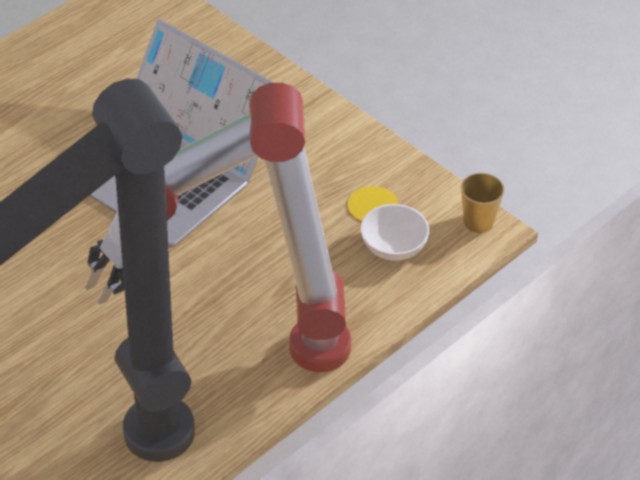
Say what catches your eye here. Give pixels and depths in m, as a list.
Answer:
- cup (481, 201): 3.208 m
- coaster (369, 200): 3.240 m

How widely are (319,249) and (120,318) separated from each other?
1.561 feet

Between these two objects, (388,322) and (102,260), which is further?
(388,322)

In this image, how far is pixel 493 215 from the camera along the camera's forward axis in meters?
3.155

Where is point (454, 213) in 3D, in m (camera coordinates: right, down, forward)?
(0.261, -0.051, 3.223)

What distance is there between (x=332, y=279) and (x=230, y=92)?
587mm

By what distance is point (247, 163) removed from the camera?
10.680 feet

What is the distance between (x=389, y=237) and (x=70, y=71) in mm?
812

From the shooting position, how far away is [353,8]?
4.861 m

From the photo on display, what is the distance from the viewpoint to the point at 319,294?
283.1cm

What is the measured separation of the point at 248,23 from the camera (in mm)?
4812

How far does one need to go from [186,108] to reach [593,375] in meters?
1.046

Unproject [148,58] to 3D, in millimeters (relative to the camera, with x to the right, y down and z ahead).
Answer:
(-347, -367, 3356)

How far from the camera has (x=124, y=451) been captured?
2.837 metres

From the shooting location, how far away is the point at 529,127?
4.524 m

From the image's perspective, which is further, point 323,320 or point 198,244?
point 198,244

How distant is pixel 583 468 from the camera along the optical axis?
2967 mm

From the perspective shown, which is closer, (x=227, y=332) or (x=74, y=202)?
(x=74, y=202)
